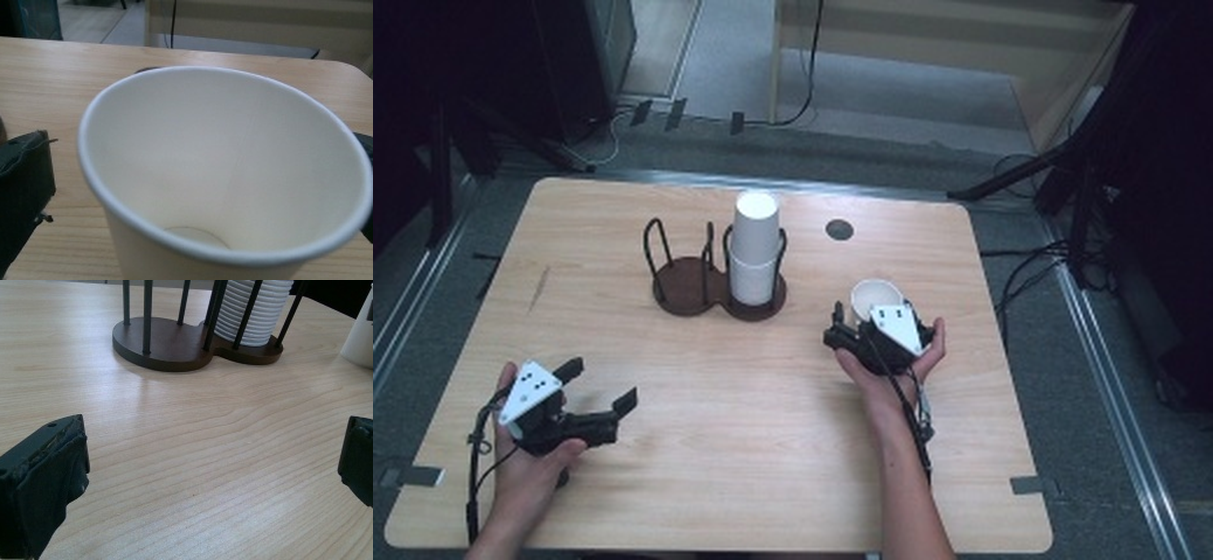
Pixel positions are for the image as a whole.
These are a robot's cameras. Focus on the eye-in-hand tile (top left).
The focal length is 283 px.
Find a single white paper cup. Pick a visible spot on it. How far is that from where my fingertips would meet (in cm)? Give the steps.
Where the fingertips would meet: pixel (189, 140), depth ≈ 11.2 cm
Single white paper cup: pixel (229, 163), depth ≈ 12.2 cm
Ahead = object depth - fingertip depth = 12.2 - 11.2 = 1.0 cm
Right of the fingertips ≈ 1.8 cm
Down from the fingertips ≈ 1.1 cm
Straight-line distance = √(ahead² + right² + down²) = √(1.0² + 1.8² + 1.1²) = 2.3 cm
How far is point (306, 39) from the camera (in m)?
1.411
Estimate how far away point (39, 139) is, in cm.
7.8
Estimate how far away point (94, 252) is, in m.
0.140
